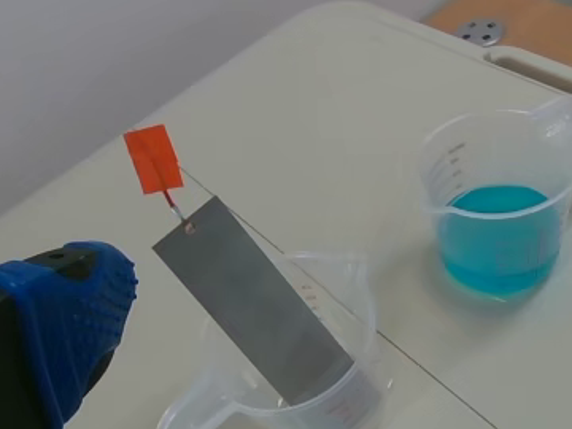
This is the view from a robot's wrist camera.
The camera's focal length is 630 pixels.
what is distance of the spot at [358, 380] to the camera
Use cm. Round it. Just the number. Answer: 30
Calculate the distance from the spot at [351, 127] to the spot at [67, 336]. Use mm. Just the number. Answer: 463
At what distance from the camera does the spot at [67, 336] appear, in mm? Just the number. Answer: 97
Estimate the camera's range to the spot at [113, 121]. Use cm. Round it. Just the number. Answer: 77
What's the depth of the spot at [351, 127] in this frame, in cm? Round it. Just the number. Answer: 54
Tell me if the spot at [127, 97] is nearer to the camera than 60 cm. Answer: No.
